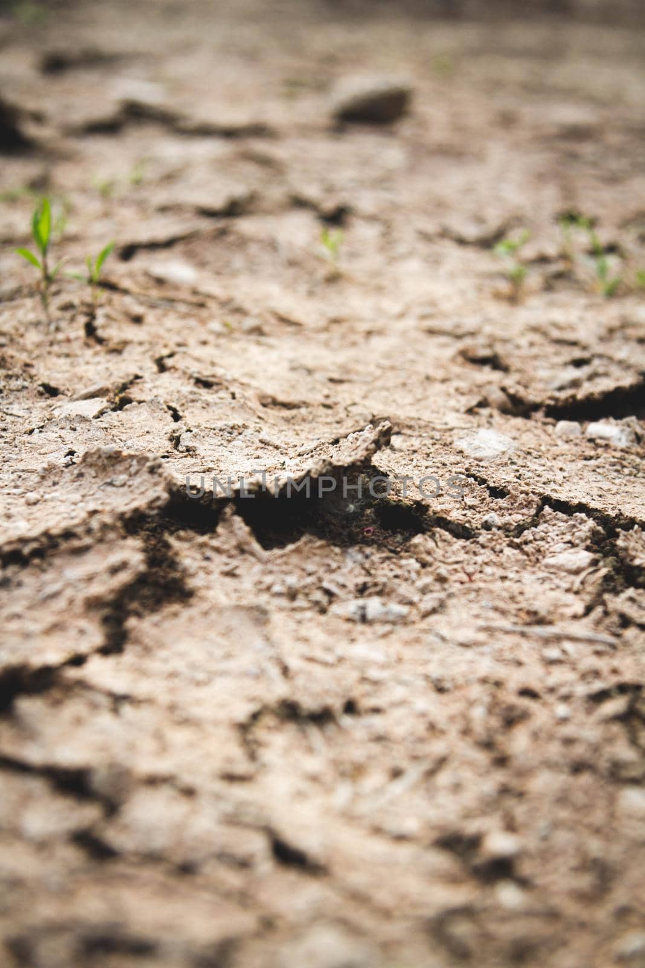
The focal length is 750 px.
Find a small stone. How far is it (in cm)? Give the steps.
Location: (370, 100)
Edge pixels: (332, 103), (410, 97)
Size in the image = sqrt((410 - 332)^2 + (103 - 97)^2) = 78 px
Real size ≈ 4.2 cm
Distance from the camera = focal length * real size / size in the image = 750 * 4.2 / 78 = 40.4 cm
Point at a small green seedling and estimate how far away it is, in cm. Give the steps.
Location: (43, 249)
Edge pixels: (43, 199), (48, 322)
Size in the image = sqrt((48 - 43)^2 + (322 - 199)^2) = 123 px
Real size ≈ 4.3 cm
Distance from the camera = focal length * real size / size in the image = 750 * 4.3 / 123 = 26.2 cm
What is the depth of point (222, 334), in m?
0.264
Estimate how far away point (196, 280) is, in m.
0.285
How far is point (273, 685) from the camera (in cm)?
18.2
